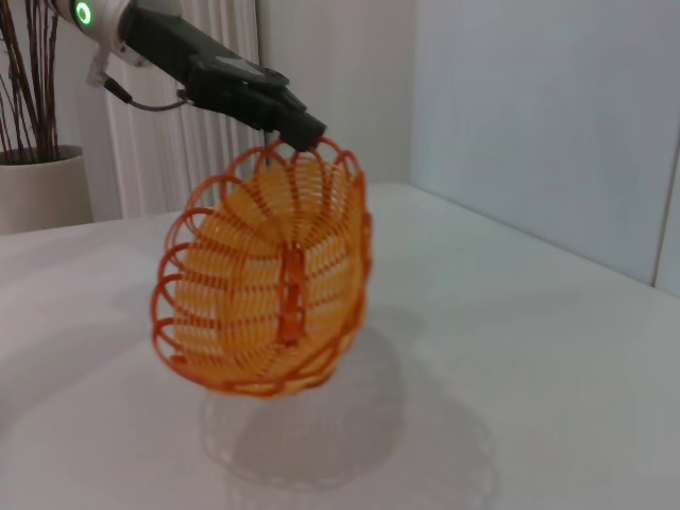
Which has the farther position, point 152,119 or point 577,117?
point 152,119

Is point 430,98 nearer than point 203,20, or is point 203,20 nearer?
point 430,98

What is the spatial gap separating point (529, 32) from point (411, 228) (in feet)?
0.741

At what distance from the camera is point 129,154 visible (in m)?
1.601

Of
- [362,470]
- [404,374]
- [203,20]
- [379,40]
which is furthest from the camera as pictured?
[203,20]

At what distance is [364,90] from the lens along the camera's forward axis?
1.142m

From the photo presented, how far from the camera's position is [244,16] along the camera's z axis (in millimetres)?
1589

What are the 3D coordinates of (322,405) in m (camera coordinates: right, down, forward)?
(-0.015, 0.088, 0.381)

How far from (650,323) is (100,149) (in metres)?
1.524

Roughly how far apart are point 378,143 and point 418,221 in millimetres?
435

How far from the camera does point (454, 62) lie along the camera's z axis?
0.754m

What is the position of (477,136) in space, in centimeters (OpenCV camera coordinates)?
(14.7, -13.6, 72.9)

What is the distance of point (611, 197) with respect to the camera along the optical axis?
22.27 inches

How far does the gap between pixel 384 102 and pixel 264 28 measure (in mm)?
663

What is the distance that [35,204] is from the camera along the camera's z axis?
1850 millimetres

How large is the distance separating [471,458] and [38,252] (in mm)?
500

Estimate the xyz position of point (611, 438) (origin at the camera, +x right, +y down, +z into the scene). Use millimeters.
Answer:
(141, 97, 348)

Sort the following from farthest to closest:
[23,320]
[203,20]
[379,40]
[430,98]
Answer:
[203,20] > [379,40] > [430,98] > [23,320]

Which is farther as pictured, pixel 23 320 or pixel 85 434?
pixel 23 320

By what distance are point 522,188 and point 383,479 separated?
42.8cm

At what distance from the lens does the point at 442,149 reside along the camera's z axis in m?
0.801

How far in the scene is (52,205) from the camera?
73.48 inches

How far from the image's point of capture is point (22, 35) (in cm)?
192.9
